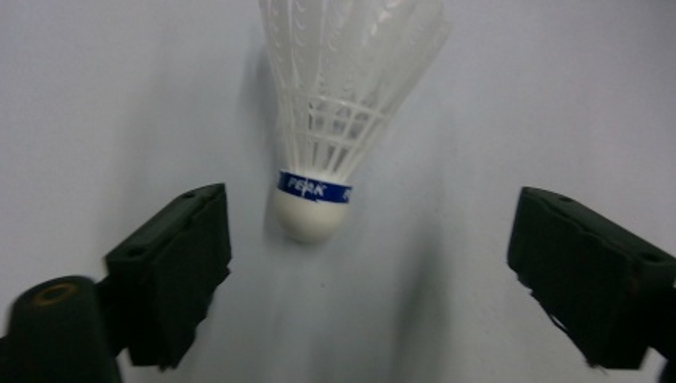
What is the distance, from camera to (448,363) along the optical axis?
122mm

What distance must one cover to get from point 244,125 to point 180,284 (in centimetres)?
8.3

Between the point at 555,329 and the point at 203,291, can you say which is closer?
the point at 203,291

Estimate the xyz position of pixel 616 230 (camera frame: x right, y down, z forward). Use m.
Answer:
(0.056, 0.008, 0.069)

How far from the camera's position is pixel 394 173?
0.443ft

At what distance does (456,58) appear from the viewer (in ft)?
0.475

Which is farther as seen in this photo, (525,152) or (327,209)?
(525,152)

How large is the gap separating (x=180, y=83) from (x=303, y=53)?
7.3cm

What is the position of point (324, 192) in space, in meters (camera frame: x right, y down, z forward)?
(-0.004, 0.000, 0.107)

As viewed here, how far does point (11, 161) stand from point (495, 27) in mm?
205

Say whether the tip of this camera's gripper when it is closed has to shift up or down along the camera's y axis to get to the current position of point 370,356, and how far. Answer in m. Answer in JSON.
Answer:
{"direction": "down", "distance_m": 0.051}

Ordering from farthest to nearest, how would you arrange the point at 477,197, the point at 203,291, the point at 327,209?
the point at 477,197 → the point at 327,209 → the point at 203,291

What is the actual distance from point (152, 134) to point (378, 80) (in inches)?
3.75

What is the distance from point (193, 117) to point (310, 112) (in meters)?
0.063

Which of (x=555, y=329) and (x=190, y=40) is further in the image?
(x=190, y=40)

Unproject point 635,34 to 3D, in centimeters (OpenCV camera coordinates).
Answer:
(12.7, -6.7, 14.7)

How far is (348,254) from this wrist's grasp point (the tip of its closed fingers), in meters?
0.023

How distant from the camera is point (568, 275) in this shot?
74 mm

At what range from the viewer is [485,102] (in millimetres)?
141

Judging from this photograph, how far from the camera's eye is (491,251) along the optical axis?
5.08 inches

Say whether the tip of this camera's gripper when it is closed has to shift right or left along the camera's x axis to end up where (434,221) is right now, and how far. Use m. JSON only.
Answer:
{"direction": "right", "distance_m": 0.027}

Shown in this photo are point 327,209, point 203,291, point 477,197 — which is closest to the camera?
point 203,291

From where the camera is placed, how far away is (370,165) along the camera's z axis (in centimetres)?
13.6

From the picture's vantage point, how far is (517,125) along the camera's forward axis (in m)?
0.139

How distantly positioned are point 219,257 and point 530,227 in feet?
0.258

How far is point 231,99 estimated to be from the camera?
14.1cm

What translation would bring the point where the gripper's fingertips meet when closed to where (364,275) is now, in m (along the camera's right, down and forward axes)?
(0.000, 0.023, 0.014)
